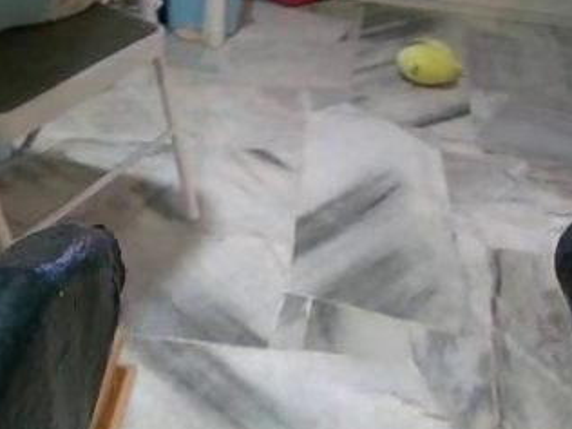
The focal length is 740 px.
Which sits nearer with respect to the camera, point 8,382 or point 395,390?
point 8,382

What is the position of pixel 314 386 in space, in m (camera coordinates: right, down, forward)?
(0.043, 0.263, 1.127)

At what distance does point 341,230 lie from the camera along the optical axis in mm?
1436

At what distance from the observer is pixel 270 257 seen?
1354 mm

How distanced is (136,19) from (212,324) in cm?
51.7

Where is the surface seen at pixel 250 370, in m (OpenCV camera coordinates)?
(-0.054, 0.241, 1.142)

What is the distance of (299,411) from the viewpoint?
42.85 inches

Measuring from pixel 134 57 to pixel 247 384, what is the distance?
53.4cm

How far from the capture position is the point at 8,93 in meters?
0.96

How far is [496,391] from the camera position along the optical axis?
1149mm

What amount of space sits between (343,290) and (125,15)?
1.954ft

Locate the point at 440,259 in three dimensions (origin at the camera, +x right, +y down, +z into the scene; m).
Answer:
(0.295, 0.086, 1.393)

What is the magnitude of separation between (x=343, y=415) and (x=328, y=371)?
8.3 centimetres

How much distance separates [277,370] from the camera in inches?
45.15

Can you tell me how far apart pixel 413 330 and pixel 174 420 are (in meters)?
0.43

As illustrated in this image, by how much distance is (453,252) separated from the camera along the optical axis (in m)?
1.42

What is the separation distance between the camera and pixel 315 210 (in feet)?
4.87

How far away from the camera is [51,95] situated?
38.87 inches

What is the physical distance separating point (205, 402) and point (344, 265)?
400 mm
